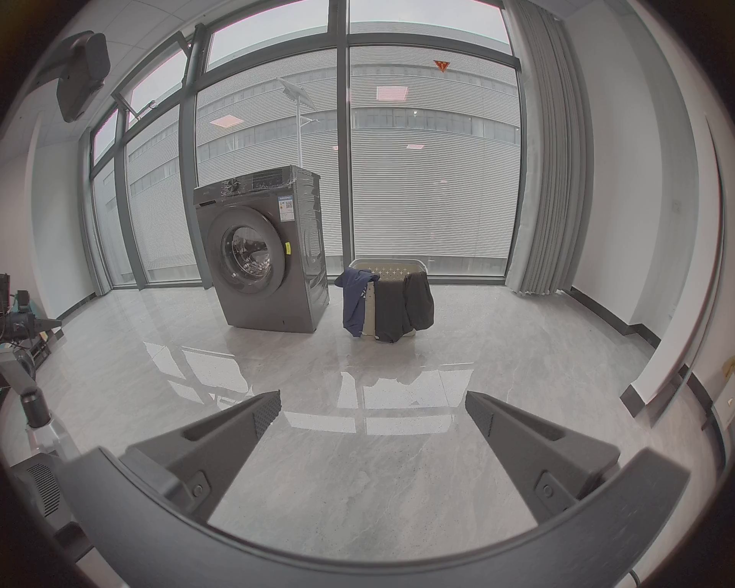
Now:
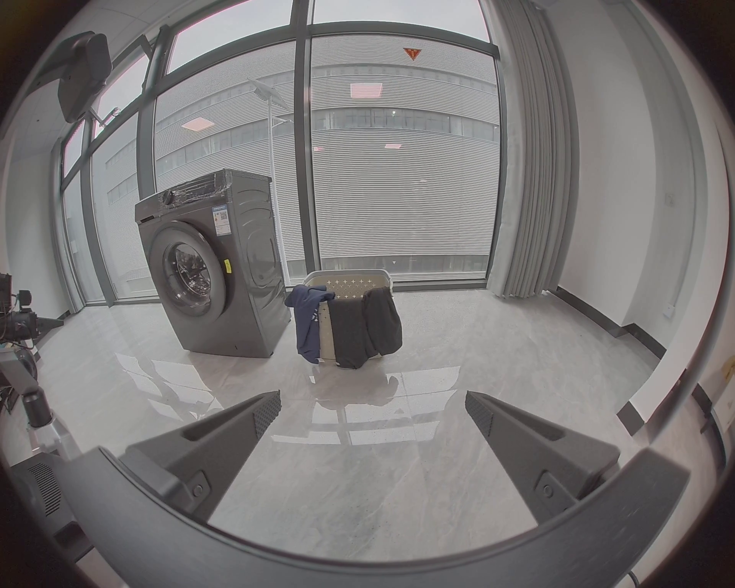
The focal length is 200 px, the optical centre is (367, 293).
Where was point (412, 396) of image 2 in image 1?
[441, 366]
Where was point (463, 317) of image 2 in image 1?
[483, 307]
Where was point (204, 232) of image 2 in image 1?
[269, 218]
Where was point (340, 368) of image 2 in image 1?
[378, 342]
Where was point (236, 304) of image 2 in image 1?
[289, 283]
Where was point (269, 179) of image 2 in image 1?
[315, 176]
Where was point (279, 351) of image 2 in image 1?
[321, 328]
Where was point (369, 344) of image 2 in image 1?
[406, 320]
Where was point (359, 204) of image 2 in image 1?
[392, 203]
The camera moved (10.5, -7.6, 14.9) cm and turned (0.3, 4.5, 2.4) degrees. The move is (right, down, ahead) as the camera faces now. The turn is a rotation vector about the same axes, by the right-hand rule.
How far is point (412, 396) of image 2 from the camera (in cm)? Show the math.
In image 1: (441, 366)
Lens distortion: too large to triangulate
Estimated depth ≈ 70.2 cm
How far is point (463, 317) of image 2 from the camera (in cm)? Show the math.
In image 1: (483, 307)
Lens distortion: too large to triangulate
Estimated depth ≈ 119.1 cm
